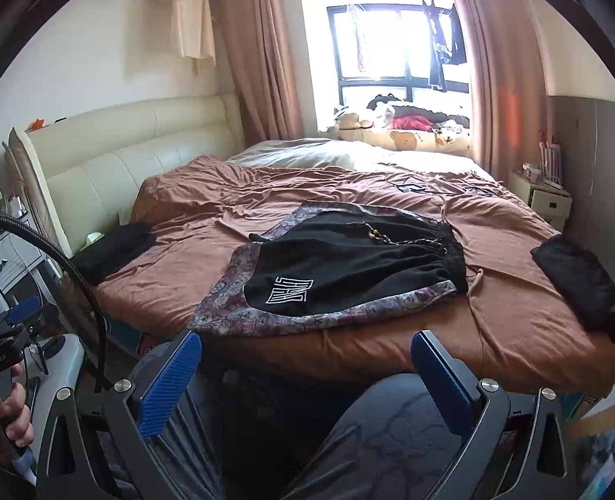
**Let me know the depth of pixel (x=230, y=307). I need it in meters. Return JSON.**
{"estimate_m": 0.384}

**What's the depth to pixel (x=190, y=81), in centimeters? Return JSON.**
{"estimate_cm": 127.6}

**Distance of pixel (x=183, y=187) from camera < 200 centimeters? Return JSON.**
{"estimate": true}

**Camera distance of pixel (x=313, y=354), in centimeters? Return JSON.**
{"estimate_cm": 32.8}

